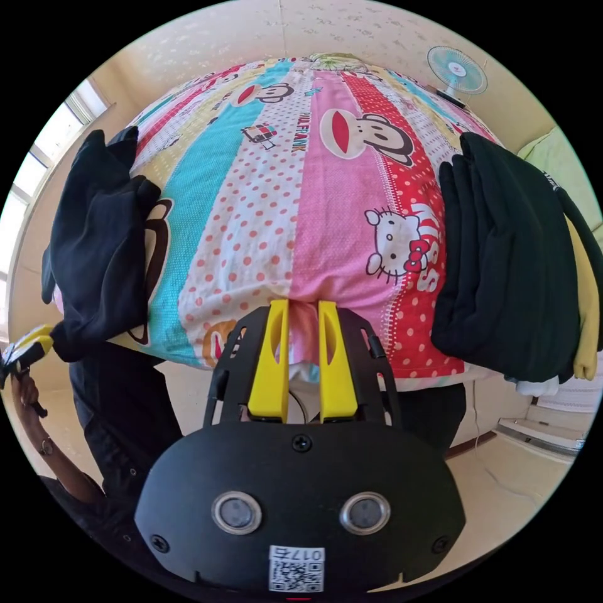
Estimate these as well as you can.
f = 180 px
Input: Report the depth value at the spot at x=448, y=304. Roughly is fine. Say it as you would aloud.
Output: Nineteen centimetres
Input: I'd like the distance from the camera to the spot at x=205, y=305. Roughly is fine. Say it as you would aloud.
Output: Twenty centimetres
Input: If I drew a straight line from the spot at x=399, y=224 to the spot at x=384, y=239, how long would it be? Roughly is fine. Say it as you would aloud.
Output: Four centimetres
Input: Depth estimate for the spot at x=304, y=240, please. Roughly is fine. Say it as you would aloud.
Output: Twenty-one centimetres
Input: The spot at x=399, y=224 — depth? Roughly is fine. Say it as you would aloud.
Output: Twenty-one centimetres
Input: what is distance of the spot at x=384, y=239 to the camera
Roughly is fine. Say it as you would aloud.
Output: Twenty centimetres
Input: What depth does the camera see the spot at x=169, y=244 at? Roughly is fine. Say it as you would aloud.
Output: Twenty-one centimetres
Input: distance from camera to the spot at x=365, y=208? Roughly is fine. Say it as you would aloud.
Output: Twenty-two centimetres
